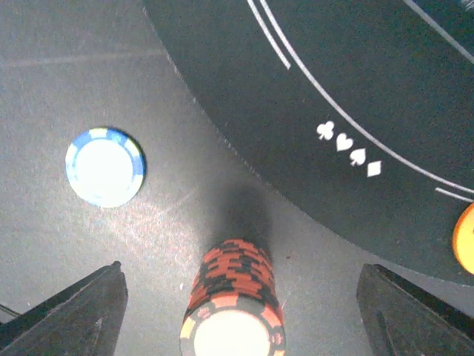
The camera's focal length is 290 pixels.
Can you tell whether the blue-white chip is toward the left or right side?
Left.
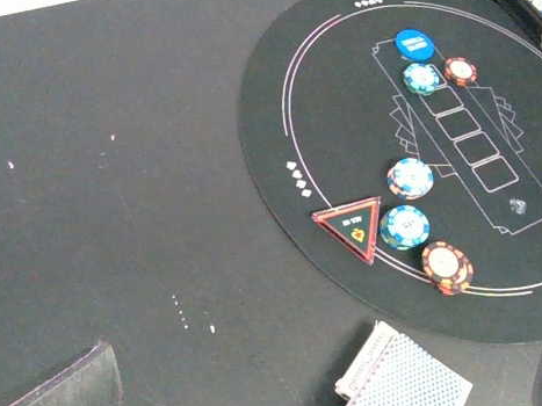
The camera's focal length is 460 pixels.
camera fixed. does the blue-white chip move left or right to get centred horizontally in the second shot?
Left.
